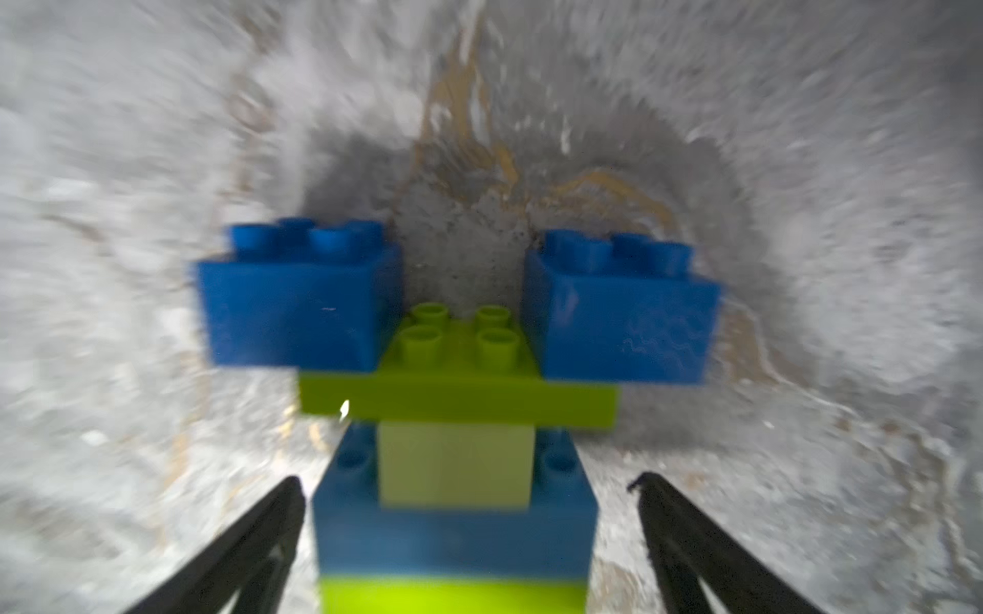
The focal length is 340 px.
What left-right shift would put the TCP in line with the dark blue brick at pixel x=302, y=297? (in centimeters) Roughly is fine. 3 left
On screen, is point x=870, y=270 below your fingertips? no
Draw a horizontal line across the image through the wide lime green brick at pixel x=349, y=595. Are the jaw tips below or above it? above
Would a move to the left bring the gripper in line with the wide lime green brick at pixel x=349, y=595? yes
